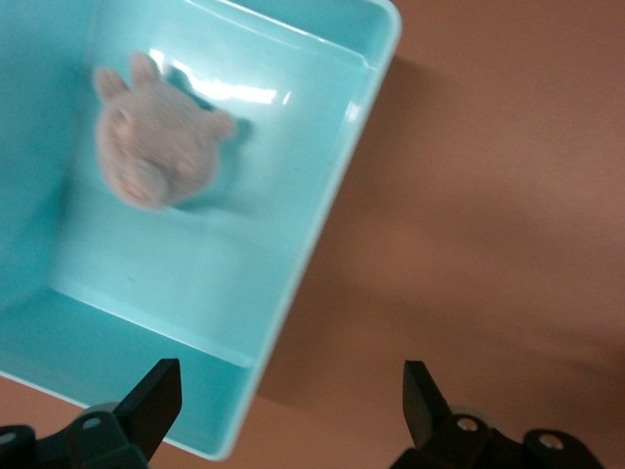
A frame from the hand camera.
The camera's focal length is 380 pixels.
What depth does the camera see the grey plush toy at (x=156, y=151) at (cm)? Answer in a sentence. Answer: The depth of the grey plush toy at (x=156, y=151) is 24.9 cm.
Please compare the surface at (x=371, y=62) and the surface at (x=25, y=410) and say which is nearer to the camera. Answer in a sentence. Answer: Of the surface at (x=371, y=62) and the surface at (x=25, y=410), nearest the camera position is the surface at (x=371, y=62).
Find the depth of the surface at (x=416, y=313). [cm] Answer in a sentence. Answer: The depth of the surface at (x=416, y=313) is 33.9 cm.
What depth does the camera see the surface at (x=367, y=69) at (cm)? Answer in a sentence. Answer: The surface at (x=367, y=69) has a depth from the camera of 28.6 cm.
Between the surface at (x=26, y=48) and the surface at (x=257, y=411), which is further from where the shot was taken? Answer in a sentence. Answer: Of the surface at (x=257, y=411) and the surface at (x=26, y=48), the one with the larger depth is the surface at (x=257, y=411).
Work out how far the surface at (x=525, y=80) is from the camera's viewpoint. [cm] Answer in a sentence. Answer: The distance from the camera to the surface at (x=525, y=80) comes out to 28.0 cm.
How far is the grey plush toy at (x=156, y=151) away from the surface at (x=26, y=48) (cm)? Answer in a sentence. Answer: The segment joining the grey plush toy at (x=156, y=151) and the surface at (x=26, y=48) has a length of 12.2 cm.
